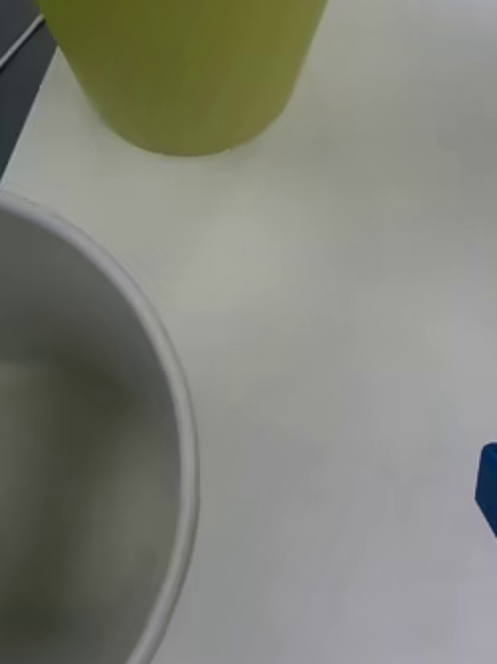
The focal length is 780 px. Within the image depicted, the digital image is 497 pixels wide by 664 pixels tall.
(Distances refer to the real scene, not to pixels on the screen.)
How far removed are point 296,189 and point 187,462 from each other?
1.025 feet

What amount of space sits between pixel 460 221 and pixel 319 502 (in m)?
0.210

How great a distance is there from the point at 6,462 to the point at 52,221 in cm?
24.7

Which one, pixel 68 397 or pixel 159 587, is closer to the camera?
pixel 159 587

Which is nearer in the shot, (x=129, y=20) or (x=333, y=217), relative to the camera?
(x=129, y=20)

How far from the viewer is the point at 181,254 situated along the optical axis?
1.690ft

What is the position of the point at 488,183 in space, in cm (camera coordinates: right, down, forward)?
(16.5, -10.3, 54.1)

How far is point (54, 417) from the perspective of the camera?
0.479 metres

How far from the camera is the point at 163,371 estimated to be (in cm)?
26.1

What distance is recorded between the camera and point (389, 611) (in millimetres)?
482

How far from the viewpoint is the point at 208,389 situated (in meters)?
0.498

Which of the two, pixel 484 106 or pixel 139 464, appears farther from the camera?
pixel 484 106

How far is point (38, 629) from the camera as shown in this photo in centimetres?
43.9

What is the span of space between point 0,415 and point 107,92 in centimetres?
20.6

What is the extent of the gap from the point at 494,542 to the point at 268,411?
15.6cm

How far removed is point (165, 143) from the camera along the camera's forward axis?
501 millimetres

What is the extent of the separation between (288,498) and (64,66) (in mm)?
334

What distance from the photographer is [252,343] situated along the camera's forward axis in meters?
0.507

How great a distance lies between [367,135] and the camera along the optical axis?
0.542 meters

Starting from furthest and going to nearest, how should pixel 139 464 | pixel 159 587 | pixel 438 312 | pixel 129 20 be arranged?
pixel 438 312 > pixel 139 464 > pixel 129 20 > pixel 159 587

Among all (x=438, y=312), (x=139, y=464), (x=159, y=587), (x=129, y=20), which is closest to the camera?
(x=159, y=587)

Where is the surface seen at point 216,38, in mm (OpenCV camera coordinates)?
(-15, -137, 352)

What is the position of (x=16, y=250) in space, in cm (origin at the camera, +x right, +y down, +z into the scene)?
(-9.6, -3.4, 31.4)
